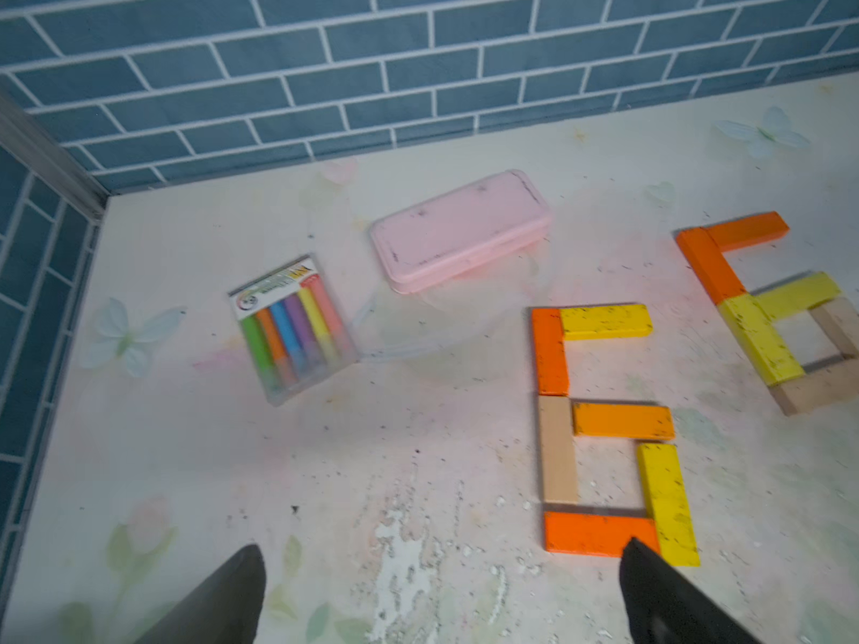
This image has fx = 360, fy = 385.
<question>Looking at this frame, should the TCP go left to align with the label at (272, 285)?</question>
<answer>yes</answer>
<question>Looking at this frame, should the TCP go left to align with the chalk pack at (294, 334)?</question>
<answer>yes</answer>
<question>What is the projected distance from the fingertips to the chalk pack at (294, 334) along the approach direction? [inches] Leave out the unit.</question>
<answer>11.0</answer>
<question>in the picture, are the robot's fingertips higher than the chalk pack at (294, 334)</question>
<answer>no</answer>
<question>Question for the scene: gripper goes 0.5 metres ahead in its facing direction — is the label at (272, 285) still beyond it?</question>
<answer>no</answer>
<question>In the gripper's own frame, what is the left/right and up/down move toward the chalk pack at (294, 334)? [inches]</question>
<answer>6.1 to the left, 3.0 down</answer>
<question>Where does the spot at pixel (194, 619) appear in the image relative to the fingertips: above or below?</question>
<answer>below</answer>
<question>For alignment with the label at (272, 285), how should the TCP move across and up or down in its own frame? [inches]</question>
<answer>7.5 to the left, 1.6 down</answer>
